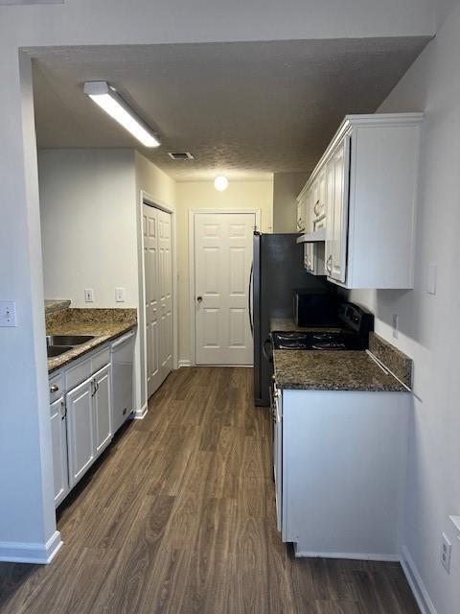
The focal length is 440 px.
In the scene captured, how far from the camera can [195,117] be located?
2768 mm

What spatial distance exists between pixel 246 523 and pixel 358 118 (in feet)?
6.90

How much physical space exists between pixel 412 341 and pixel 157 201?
3.12 metres

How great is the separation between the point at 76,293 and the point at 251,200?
2.59 metres

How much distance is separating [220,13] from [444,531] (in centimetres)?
216

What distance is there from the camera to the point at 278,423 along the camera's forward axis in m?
2.23

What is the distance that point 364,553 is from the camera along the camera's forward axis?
6.94 ft

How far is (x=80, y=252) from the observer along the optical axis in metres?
3.76

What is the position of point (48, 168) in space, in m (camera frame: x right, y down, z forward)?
(-1.51, -1.15, 3.68)

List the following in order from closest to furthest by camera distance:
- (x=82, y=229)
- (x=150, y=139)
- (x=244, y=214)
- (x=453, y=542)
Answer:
(x=453, y=542) → (x=150, y=139) → (x=82, y=229) → (x=244, y=214)

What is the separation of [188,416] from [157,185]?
2.30 m

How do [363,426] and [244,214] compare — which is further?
[244,214]

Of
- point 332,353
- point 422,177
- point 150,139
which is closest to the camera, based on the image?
point 422,177

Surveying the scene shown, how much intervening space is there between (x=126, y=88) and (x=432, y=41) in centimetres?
145

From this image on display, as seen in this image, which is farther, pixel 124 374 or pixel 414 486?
pixel 124 374

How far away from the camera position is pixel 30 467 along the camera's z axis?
82.4 inches

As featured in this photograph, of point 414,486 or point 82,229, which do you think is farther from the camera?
point 82,229

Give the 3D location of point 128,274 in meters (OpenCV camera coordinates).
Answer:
(-0.86, -0.27, 3.76)

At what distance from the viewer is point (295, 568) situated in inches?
81.3

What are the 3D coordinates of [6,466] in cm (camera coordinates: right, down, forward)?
(-106, 76, 210)

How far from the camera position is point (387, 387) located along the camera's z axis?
202cm

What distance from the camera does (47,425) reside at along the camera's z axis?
2143 millimetres

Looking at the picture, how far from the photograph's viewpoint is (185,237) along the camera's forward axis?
5.60 meters
